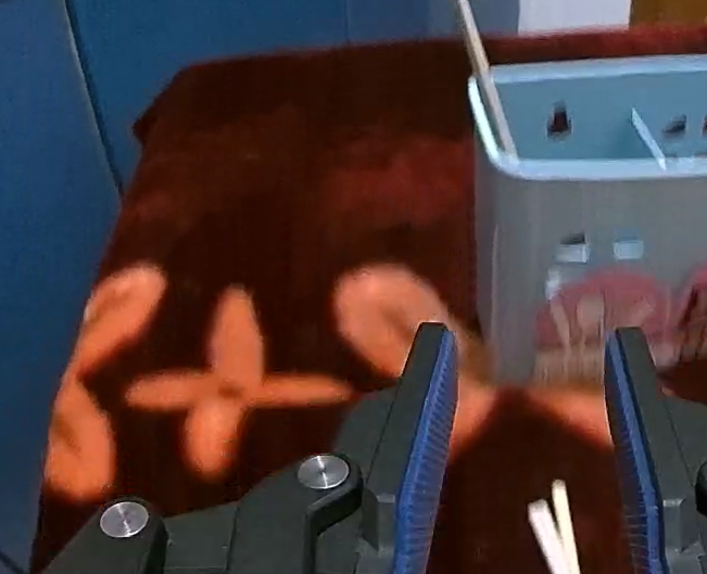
Question: How far is the spot at pixel x=106, y=167 from where the picture was taken, in metres?
Answer: 0.676

Question: Need to know how much deeper the spot at pixel x=317, y=43 is than the spot at pixel x=318, y=125. Answer in metres.
Answer: 0.502

Question: depth check: the spot at pixel x=641, y=46 vs the spot at pixel x=475, y=345, which is farther
Answer: spot at pixel x=641, y=46

Question: Which sits further from the lens, the spot at pixel x=532, y=470 or the spot at pixel x=156, y=151?
Answer: spot at pixel x=156, y=151

Question: Say how far the spot at pixel x=106, y=167 is from the spot at pixel x=318, y=125. Answer in metres.
Answer: 0.351

